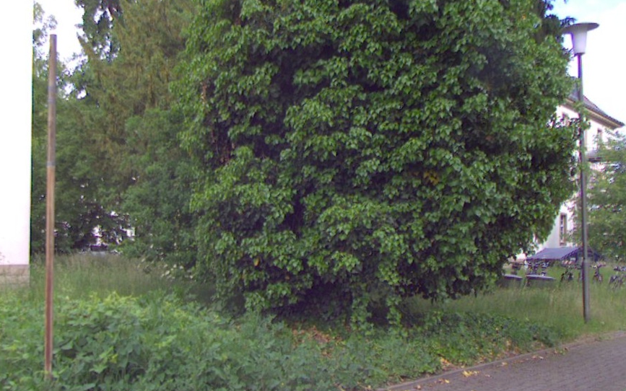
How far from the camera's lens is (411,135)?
8.77 meters

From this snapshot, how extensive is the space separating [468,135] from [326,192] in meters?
1.79

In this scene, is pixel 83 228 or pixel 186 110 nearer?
pixel 186 110

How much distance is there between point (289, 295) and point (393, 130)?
2330mm

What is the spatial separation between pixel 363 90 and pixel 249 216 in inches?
78.7

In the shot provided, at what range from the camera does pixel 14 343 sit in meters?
5.15

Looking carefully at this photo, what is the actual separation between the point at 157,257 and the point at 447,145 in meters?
6.09

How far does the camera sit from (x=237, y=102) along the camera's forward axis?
9199mm

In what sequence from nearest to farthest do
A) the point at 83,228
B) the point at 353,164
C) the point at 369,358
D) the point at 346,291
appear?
the point at 369,358, the point at 353,164, the point at 346,291, the point at 83,228

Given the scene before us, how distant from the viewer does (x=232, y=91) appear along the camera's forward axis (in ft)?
30.4

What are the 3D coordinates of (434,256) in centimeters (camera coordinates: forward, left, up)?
(923, -146, -73)

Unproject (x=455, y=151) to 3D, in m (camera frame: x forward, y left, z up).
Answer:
(8.90, -1.63, 0.48)

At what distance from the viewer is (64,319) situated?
6117mm

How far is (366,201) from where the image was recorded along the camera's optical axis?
884 centimetres

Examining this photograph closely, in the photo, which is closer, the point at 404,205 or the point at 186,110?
the point at 404,205

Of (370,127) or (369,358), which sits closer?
(369,358)

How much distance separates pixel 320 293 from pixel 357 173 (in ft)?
5.69

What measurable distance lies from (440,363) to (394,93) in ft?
10.1

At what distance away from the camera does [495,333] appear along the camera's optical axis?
35.4 ft

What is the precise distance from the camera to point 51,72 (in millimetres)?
5263

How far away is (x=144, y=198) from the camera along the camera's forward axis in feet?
42.9

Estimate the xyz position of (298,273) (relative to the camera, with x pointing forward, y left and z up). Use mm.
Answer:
(9115, 190, -943)

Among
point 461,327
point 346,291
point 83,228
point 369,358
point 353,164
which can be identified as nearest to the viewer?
point 369,358
